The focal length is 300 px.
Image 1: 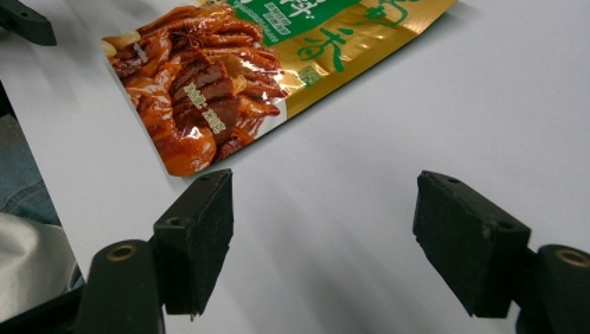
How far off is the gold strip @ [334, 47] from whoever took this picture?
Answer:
20.4 centimetres
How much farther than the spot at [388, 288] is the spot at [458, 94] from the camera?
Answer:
5.1 centimetres
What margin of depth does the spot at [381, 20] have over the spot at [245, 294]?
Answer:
8.0 centimetres
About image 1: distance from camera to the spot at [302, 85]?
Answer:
19.0 centimetres
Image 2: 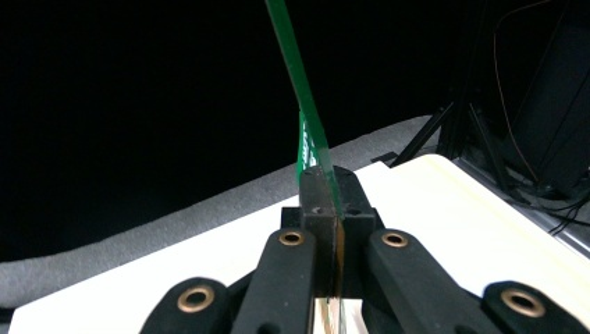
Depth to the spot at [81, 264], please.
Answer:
110.8 centimetres
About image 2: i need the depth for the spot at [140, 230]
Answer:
118.9 centimetres
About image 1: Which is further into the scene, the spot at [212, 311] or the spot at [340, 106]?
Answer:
the spot at [340, 106]
